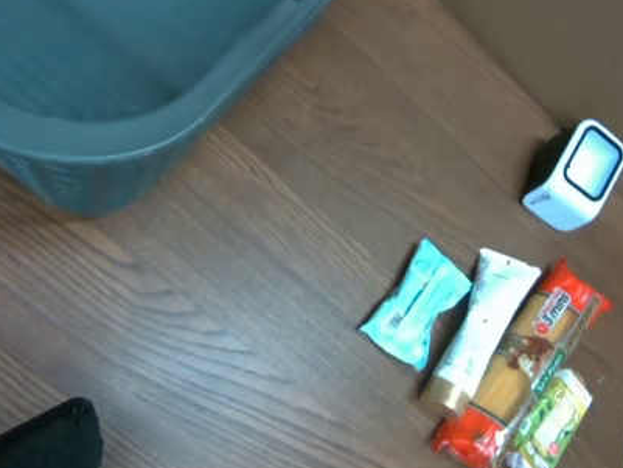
the surface at (10, 55) depth ... 18.9 inches
the surface at (308, 192) depth ... 21.8 inches
the surface at (482, 255) range from camera ... 23.8 inches
distance to the surface at (541, 215) minus distance to the surface at (154, 234) ... 7.0 inches
the surface at (10, 55) / the surface at (308, 192) distance ... 11.8 inches
the surface at (291, 87) depth estimate ... 22.7 inches
